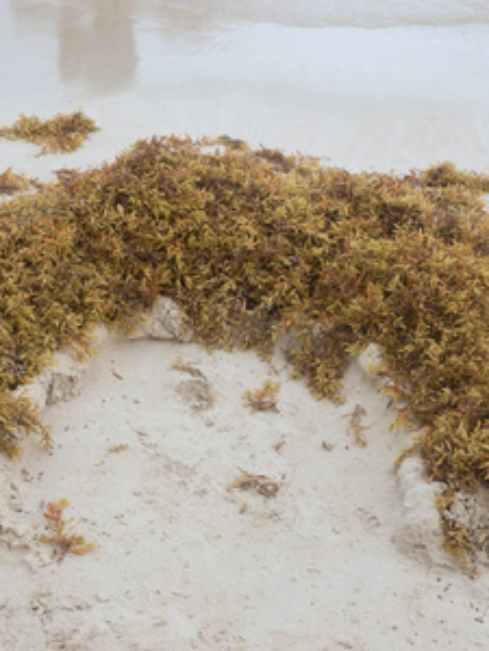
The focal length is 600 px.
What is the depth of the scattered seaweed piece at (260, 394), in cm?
441.4
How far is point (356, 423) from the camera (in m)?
4.26
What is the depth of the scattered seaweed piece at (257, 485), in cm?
385.2
